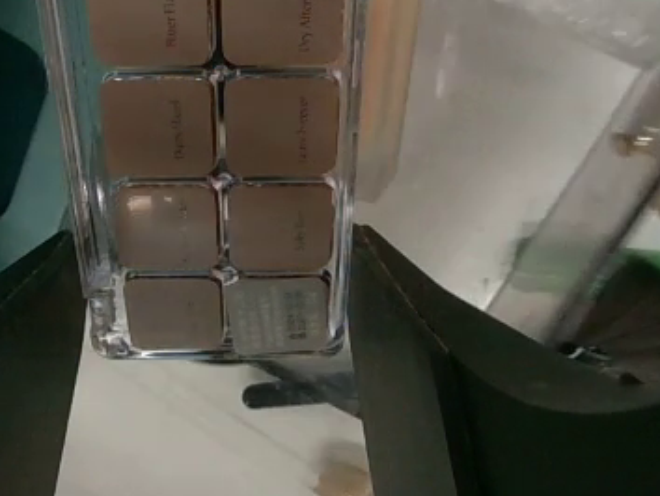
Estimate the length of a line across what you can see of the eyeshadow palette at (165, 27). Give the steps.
Physical size ≈ 5.0 cm
Endpoints: (43, 27), (362, 27)
Apparent size = 362 − 43 = 319 px
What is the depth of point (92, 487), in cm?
39.3
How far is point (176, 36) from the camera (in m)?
0.115
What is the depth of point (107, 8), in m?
0.113
